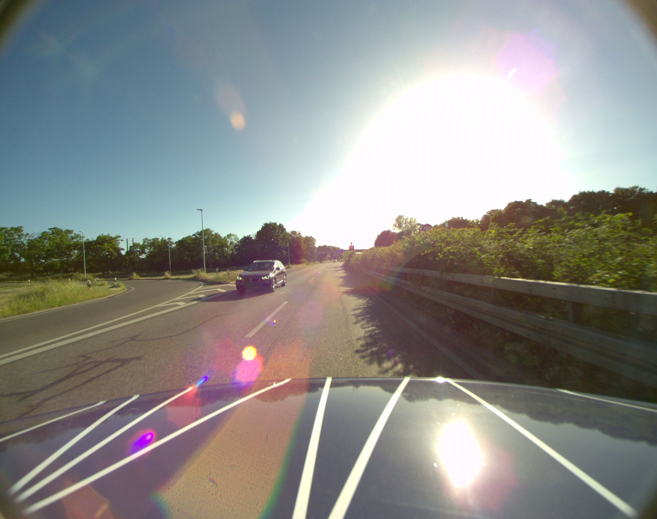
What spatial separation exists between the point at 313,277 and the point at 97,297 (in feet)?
49.1

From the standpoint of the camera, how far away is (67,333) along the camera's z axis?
604 centimetres

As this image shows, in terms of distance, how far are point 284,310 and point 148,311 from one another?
5.26 meters

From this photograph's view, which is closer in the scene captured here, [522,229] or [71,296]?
[71,296]

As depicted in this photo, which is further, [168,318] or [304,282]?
[304,282]

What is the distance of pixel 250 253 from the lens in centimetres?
7858

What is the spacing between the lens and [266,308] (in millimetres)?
8239

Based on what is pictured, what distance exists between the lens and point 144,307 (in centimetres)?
944

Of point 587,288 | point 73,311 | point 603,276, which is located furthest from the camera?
point 73,311

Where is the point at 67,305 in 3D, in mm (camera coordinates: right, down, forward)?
(-13084, 2176, 11508)

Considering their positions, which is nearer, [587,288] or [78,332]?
[587,288]

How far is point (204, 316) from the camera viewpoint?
7.25 meters

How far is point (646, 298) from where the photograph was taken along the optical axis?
2.34 m

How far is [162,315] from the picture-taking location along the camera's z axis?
24.5 feet

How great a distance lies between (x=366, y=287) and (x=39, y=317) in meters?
14.3

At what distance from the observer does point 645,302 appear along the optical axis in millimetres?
2317

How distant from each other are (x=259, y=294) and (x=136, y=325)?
5.52 meters

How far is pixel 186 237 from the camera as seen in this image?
77536 millimetres

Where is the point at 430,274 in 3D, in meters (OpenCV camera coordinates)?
(2.83, 0.35, 6.51)

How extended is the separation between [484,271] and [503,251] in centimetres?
81

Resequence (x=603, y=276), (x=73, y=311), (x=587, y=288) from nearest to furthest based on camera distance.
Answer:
(x=603, y=276) → (x=587, y=288) → (x=73, y=311)

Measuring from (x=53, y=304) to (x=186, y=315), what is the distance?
915 cm

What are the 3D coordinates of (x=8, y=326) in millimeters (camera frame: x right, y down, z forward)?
(-10609, 2127, 7627)
